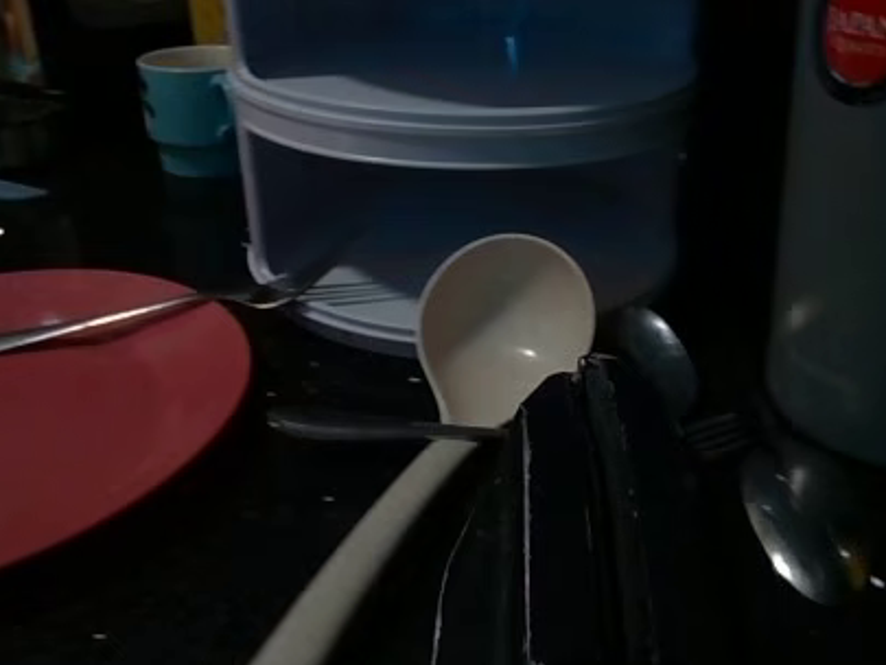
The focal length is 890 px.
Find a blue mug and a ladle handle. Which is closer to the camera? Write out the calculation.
Blue mug: pixel (189, 117), depth ≈ 59.0 cm
Ladle handle: pixel (276, 663), depth ≈ 22.7 cm
Compare the depths: 22.7 < 59.0
Closer to the camera: ladle handle
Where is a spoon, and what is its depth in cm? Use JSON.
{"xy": [508, 302], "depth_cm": 32.1}
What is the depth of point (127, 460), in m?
0.33
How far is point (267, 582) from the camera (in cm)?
28.8
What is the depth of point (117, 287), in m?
0.44
